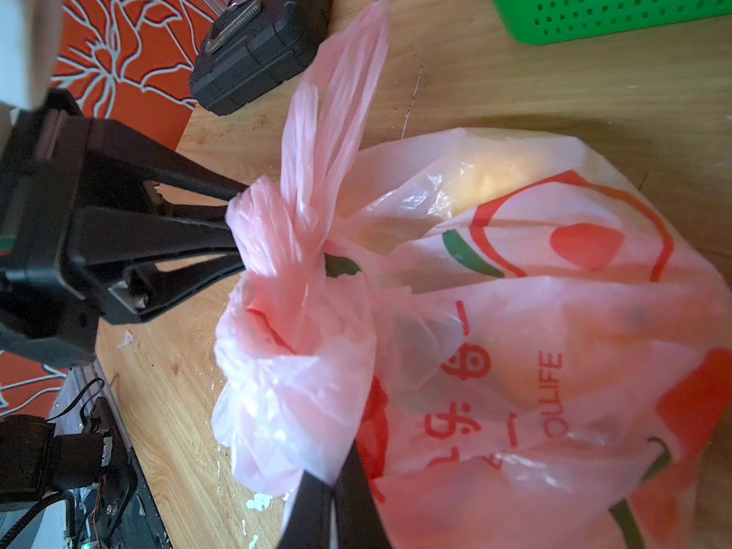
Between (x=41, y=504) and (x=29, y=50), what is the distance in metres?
0.51

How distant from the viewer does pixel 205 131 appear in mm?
550

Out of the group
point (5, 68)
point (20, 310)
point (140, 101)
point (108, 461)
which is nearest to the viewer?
point (5, 68)

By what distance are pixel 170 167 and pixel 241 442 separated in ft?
0.36

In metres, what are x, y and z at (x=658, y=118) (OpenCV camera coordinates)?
(0.168, -0.085, 0.198)

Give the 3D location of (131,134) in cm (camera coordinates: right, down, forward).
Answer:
(-10.3, -5.7, 12.3)

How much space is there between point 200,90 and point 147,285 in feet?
1.48

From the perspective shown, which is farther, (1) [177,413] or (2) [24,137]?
(1) [177,413]

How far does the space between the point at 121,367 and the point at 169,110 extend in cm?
50.0

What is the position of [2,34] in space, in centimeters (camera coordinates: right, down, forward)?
(-8.0, -4.9, 5.8)

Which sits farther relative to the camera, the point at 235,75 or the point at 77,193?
the point at 235,75

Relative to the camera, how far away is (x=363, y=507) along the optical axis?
0.07 meters

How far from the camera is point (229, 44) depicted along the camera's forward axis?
418mm

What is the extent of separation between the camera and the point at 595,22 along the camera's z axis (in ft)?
0.70

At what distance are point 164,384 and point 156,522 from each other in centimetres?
14.2

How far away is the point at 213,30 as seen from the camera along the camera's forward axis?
44.1 cm

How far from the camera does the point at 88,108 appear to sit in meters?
0.52

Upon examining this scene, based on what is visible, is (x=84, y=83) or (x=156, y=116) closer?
(x=84, y=83)

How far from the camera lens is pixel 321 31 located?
0.40 meters

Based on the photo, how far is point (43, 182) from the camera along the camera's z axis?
0.337 ft

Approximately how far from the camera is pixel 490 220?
14.8 cm

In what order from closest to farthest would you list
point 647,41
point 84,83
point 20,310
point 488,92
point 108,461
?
1. point 20,310
2. point 647,41
3. point 488,92
4. point 108,461
5. point 84,83
